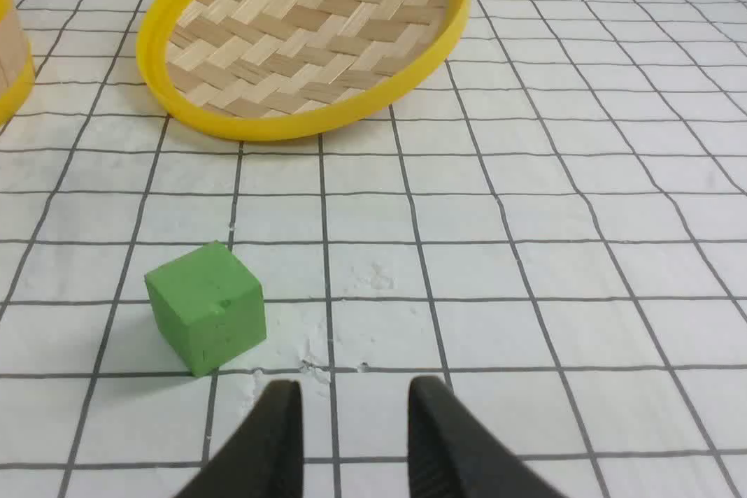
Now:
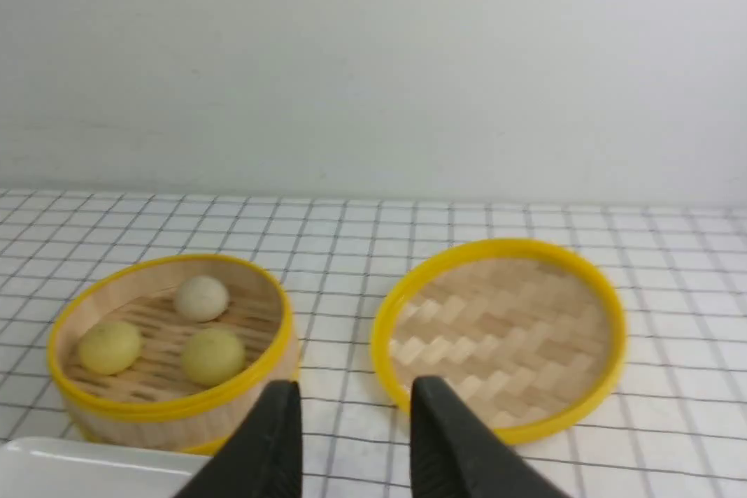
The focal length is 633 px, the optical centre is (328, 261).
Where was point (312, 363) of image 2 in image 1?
[53, 79]
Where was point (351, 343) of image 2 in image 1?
[112, 57]
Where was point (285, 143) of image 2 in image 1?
out of view
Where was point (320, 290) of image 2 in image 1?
[77, 7]
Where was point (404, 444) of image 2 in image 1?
[177, 152]
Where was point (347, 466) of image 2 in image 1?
[89, 179]
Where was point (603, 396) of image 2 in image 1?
[435, 60]
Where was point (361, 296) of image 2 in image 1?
[134, 12]
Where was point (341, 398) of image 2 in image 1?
[90, 111]
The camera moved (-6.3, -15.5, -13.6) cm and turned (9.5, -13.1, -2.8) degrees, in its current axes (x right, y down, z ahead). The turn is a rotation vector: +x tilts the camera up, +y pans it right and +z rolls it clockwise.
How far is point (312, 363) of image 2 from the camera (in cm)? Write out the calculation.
In image 1: (53, 79)
Lens distortion: small
Corrected for the turn = (53, 79) rotated by (-9.5, 13.1, 2.8) degrees = (224, 188)
Disparity in y = 188 - 363 = -175 px
Pixels from centre = 188 - 261 = -73 px
Depth = (focal length * move down - pixels from centre * move ahead) / disparity = (633 * (-15.5) - (-73) * (-13.6)) / (-175) = (-9811.5 - 992.8) / (-175) = -10804.3 / (-175) = 61.7 cm
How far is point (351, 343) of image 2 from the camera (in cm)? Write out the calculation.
In image 1: (112, 57)
Lens distortion: small
Corrected for the turn = (112, 57) rotated by (-9.5, 13.1, 2.8) degrees = (276, 169)
Disparity in y = 169 - 343 = -174 px
Pixels from centre = 169 - 261 = -92 px
Depth = (focal length * move down - pixels from centre * move ahead) / disparity = (633 * (-15.5) - (-92) * (-13.6)) / (-174) = (-9811.5 - 1251.2) / (-174) = -11062.7 / (-174) = 63.6 cm
